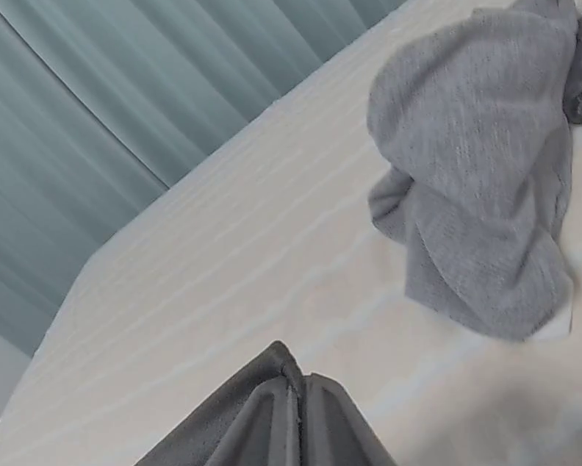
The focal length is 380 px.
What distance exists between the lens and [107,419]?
17.37 inches

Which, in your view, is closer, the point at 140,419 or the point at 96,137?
the point at 140,419

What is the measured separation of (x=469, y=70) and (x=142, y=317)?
569 millimetres

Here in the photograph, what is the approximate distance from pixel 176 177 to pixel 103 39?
607 millimetres

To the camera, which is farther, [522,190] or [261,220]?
[261,220]

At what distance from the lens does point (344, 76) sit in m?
0.775

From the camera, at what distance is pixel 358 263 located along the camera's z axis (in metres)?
0.339

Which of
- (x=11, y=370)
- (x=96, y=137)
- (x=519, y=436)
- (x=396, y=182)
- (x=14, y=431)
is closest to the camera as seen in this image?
(x=519, y=436)

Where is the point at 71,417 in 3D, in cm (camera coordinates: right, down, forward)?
(-33.1, 29.0, 51.1)

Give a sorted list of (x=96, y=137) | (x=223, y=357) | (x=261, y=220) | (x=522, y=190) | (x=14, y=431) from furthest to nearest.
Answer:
(x=96, y=137), (x=14, y=431), (x=261, y=220), (x=223, y=357), (x=522, y=190)

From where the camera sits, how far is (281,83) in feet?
4.303

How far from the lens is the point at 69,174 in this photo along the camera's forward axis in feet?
4.847

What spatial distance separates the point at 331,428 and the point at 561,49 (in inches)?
11.80

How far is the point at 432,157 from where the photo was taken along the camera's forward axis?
21.9cm

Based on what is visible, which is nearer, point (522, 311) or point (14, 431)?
point (522, 311)

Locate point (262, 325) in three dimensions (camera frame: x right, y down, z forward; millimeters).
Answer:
(-27, 91, 373)

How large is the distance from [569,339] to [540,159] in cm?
11.1

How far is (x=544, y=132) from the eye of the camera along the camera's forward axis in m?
0.211

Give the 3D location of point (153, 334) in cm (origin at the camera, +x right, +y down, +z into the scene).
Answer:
(-19.6, 14.8, 52.7)

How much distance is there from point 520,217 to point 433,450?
0.133 meters

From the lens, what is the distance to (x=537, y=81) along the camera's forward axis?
0.221 m

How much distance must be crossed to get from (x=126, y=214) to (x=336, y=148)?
1.318 m

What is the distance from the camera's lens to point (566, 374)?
6.55 inches
